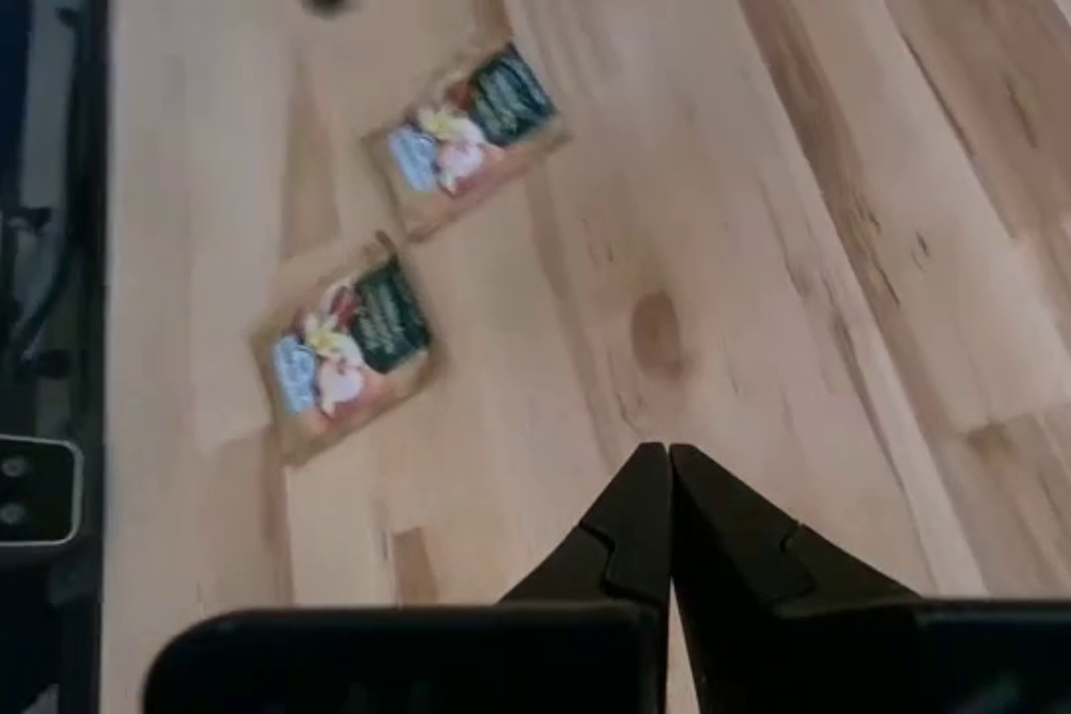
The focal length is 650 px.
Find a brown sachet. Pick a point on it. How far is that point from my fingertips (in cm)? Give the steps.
Where the fingertips would meet: pixel (677, 466), depth: about 10.9 cm
Brown sachet: pixel (480, 125), depth: about 25.7 cm
Ahead = object depth - fingertip depth = 25.7 - 10.9 = 14.8 cm
Right of the fingertips: about -6.4 cm
Down from the fingertips: about -11.0 cm
Distance = sqrt(ahead^2 + right^2 + down^2) = sqrt(14.8^2 + (-6.4)^2 + (-11.0)^2) = 19.5 cm
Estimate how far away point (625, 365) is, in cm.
21.6
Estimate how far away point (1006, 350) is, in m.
0.182
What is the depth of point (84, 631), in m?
0.255
